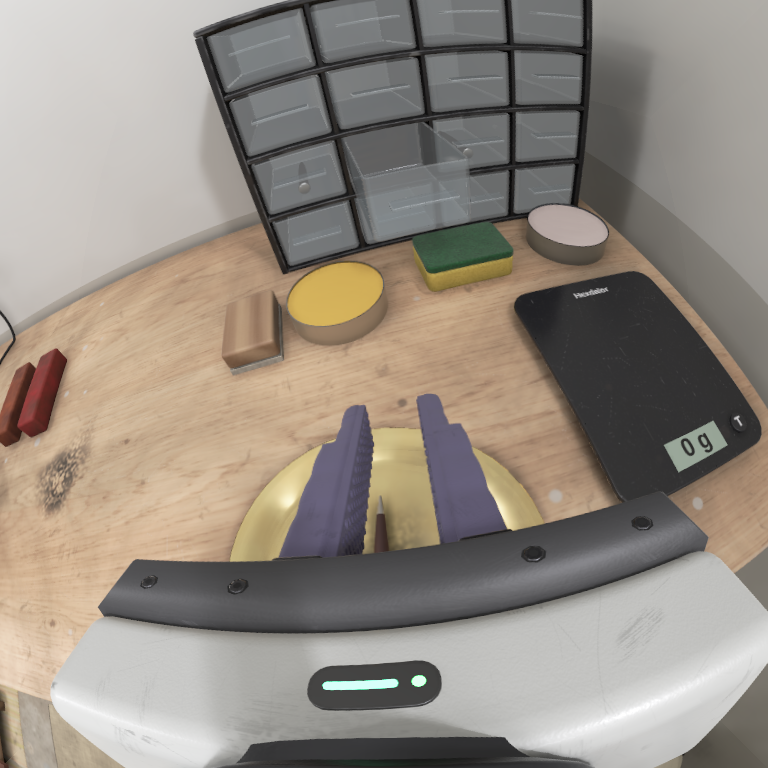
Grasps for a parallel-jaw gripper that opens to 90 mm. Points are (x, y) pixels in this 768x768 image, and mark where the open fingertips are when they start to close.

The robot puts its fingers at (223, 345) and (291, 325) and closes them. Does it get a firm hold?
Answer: Yes

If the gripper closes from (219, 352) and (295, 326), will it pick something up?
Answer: Yes

